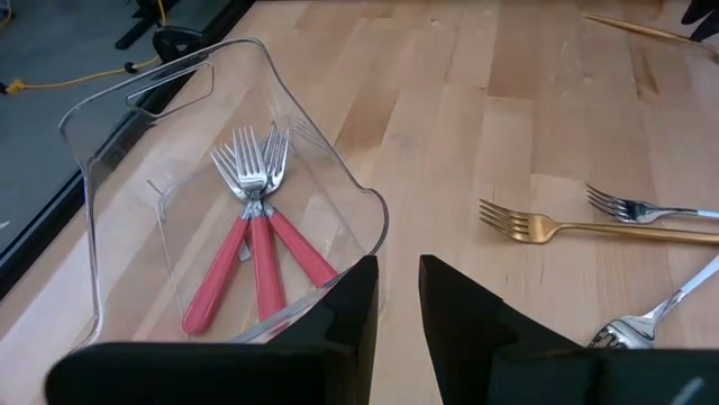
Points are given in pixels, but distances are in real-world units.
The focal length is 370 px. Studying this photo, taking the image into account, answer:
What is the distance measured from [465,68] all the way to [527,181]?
0.171 m

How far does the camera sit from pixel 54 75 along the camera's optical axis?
2.345m

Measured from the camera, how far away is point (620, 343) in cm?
22.7

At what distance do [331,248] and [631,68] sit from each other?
0.362 m

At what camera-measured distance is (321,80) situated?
0.441m

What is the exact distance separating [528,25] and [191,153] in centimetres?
42.8

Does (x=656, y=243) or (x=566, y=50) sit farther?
(x=566, y=50)

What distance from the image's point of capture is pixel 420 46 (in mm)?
451

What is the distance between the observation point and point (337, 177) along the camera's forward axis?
347 mm

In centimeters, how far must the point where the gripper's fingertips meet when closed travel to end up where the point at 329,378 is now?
7.5

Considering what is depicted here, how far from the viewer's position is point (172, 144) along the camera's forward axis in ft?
1.344

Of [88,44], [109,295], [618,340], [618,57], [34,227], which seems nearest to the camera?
[618,340]

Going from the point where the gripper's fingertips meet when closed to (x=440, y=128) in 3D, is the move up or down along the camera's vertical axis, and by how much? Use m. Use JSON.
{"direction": "up", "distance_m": 0.096}

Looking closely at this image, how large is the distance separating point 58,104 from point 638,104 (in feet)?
9.155

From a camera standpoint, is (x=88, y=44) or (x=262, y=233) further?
(x=88, y=44)

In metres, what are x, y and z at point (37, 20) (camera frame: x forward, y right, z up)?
(2.878, -2.593, 1.473)

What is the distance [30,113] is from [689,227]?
2.935 meters

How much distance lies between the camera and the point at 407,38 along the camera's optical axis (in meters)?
0.465

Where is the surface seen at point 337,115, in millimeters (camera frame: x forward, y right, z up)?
(399, -28, 99)

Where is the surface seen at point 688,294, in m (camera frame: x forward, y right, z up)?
(0.241, 0.218, -0.059)

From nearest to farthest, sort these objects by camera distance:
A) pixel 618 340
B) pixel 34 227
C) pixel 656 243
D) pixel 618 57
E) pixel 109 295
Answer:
pixel 618 340, pixel 656 243, pixel 109 295, pixel 34 227, pixel 618 57

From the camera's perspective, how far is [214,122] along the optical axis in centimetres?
42.3

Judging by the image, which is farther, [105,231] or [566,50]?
[566,50]

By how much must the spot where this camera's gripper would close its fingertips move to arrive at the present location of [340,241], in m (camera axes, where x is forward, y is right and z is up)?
(0.195, -0.028, -0.011)

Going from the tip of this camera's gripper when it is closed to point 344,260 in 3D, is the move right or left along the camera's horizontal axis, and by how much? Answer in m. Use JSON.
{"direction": "left", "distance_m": 0.025}

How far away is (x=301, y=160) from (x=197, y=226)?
117mm

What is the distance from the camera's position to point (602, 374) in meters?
0.035
